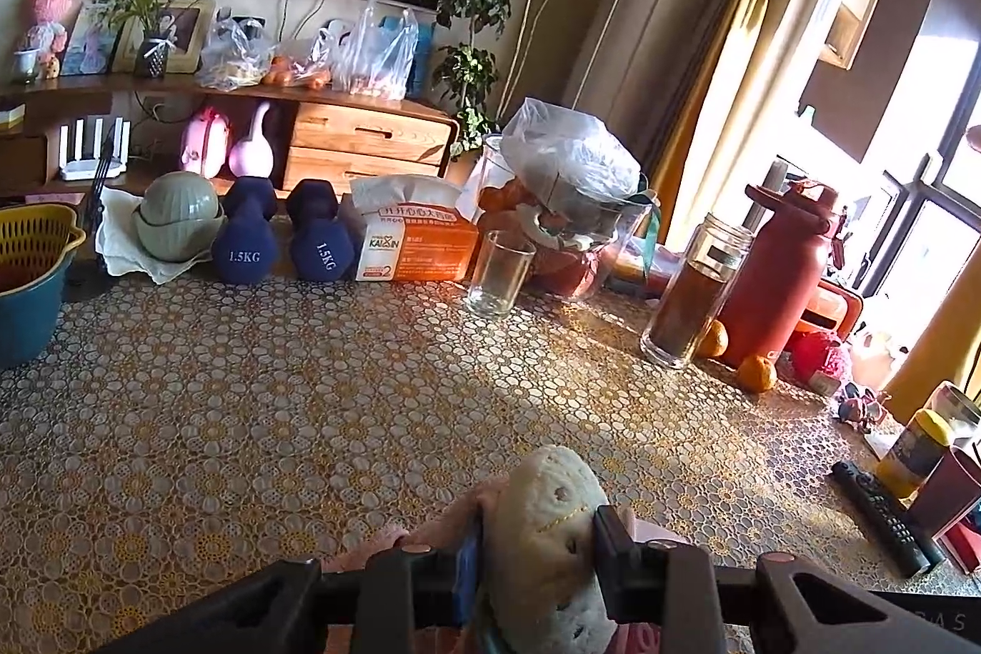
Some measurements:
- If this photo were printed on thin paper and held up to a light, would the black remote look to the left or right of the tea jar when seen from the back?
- Left
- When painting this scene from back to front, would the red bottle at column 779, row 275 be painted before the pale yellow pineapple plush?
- Yes
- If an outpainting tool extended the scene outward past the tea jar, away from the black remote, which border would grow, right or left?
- Left
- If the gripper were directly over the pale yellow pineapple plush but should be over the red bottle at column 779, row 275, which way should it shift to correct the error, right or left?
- Right
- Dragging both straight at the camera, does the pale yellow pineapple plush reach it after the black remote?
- No
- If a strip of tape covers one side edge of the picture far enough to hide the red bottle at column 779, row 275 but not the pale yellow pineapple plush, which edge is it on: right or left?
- Right
